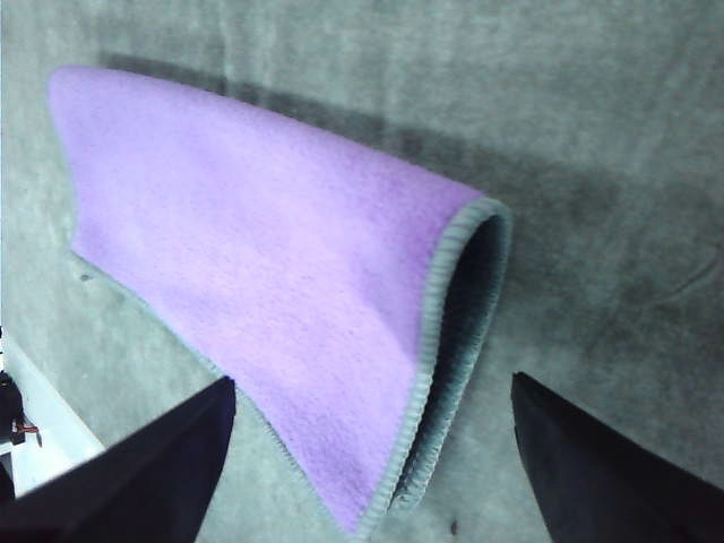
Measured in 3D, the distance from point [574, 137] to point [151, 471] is 10.8 cm.
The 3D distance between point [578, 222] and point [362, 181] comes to 5.4 cm.
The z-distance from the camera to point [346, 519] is 15.3 cm.
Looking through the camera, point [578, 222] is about 11.9 cm away.
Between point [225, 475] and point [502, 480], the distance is 15.3 cm.
